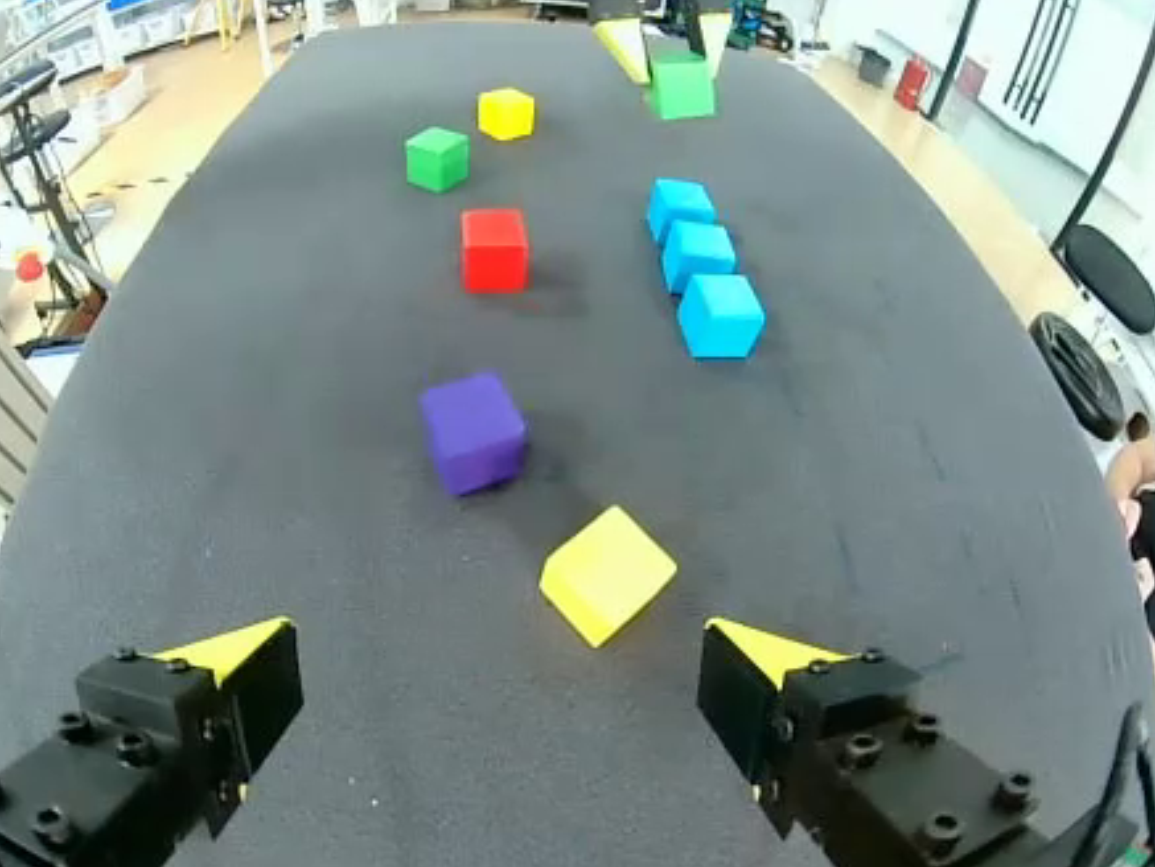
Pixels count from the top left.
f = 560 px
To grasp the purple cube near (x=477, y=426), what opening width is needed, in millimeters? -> Probably around 33 millimeters.
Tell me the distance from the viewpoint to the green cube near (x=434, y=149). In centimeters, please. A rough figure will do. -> Roughly 31 centimeters.
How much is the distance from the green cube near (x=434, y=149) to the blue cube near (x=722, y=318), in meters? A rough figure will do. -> approx 0.20 meters
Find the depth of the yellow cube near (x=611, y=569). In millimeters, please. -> 165 millimeters or so.
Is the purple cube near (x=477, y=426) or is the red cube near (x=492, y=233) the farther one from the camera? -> Looks like the red cube.
